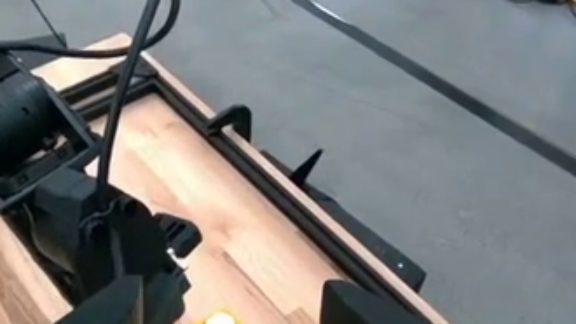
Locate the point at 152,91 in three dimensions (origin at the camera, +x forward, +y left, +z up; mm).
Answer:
(908, 221, 115)

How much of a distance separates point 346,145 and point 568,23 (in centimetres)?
131.3

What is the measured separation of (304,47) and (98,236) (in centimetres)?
234.0

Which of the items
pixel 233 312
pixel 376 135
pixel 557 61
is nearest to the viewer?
pixel 233 312

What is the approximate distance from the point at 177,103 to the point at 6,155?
1.819 ft

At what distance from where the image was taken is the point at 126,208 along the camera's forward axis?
322 millimetres

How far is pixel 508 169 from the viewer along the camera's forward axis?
212.3 cm

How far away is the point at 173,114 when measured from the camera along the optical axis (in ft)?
2.871

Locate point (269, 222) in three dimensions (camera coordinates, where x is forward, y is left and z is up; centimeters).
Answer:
(74.1, 2.6, -7.9)

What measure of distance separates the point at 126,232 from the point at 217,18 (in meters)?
2.510

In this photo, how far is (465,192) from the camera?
2026 millimetres

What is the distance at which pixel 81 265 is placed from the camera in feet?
1.007

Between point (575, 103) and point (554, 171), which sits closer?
point (554, 171)

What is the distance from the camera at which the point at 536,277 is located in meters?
1.798

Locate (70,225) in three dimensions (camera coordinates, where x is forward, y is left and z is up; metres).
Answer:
(0.305, 0.123, -0.036)

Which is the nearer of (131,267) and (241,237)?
(131,267)

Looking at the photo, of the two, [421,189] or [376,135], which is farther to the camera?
[376,135]

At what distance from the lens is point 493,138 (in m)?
2.230

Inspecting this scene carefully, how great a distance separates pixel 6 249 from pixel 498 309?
4.716 ft

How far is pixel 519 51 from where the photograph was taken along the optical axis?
2639mm

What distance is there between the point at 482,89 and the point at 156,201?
1953 mm

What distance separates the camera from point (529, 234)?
1917mm

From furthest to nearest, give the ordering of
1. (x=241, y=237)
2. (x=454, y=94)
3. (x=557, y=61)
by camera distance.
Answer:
(x=557, y=61)
(x=454, y=94)
(x=241, y=237)
